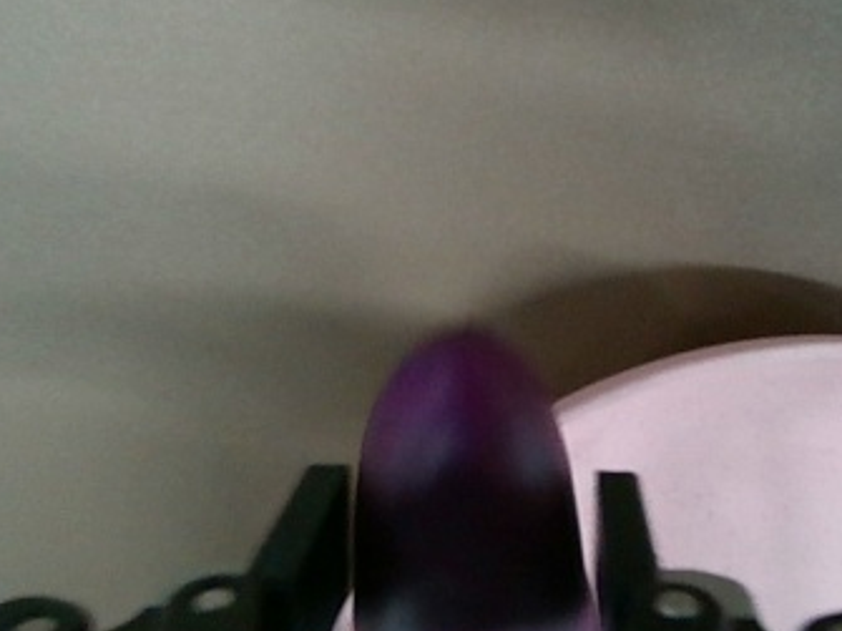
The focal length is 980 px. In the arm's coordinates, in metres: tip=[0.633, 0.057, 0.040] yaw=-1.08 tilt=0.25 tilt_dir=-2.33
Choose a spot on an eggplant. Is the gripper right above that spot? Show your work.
Eggplant: at (476, 609)
Where the gripper would land: (469, 560)
Error right in the picture ≈ 0.001 m
Error up in the picture ≈ 0.014 m, after correcting for the viewing angle (in raw pixels, the point is below the landing spot)
Picture right, in the arm's axes = (cos(yaw), sin(yaw)) = (cos(-1.08), sin(-1.08)) = (0.471, -0.882)
Picture up, in the arm's axes = (-sin(yaw), cos(yaw)) = (0.882, 0.471)
Move = error right · picture right + error up · picture up = 0.001 · (0.471, -0.882) + 0.014 · (0.882, 0.471) = (0.013, 0.006) m
Goal = tip + move = (0.633, 0.057) + (0.013, 0.006) = (0.646, 0.063) m
Length of the move = √(0.013² + 0.006²) = 0.014 m
Lined up (within 0.02 m)? 0.014 < 0.02, so yes
